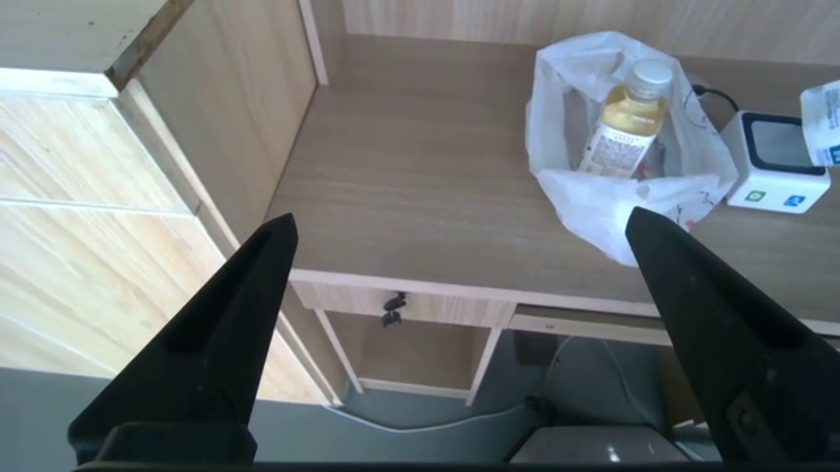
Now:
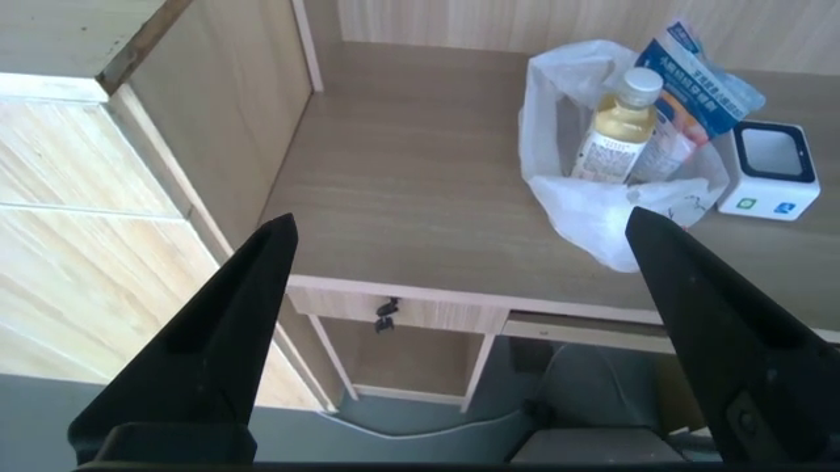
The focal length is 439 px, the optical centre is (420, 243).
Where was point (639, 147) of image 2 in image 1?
[649, 140]
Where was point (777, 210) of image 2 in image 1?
[787, 203]
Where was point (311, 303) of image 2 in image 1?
[318, 298]
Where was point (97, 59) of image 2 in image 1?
[106, 54]
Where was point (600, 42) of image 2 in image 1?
[609, 34]
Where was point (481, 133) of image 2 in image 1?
[487, 126]
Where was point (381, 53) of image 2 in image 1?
[386, 46]
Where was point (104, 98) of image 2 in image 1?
[113, 94]
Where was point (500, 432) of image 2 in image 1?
[505, 425]
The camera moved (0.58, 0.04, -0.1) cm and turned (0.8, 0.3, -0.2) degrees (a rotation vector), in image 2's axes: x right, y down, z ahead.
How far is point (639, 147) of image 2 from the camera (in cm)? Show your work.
Match in image 1: (649, 140)
Lens distortion: small
Corrected for the turn = (649, 140) rotated by (-0.8, -0.3, 0.2) degrees = (646, 148)
Shift in x = 646 - 639 = 7 px, too small to triangulate
Depth by eye ≈ 46.0 cm
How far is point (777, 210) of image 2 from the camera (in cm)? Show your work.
Match in image 1: (787, 203)
Lens distortion: small
Corrected for the turn = (787, 203) rotated by (-0.8, -0.3, 0.2) degrees = (783, 211)
Shift in x = 783 - 777 = 6 px, too small to triangulate
Depth by eye ≈ 54.3 cm
